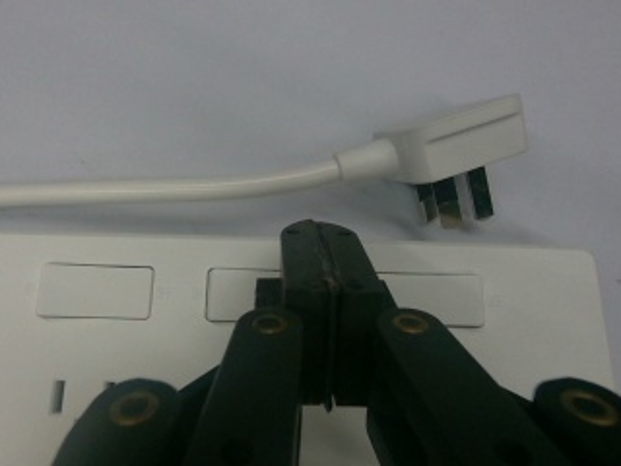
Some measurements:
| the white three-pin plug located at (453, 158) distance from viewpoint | 0.117 m. |
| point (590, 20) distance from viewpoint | 0.170 m. |
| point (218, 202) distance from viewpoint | 0.141 m. |
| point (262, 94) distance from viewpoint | 0.151 m. |
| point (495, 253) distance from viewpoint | 0.120 m. |
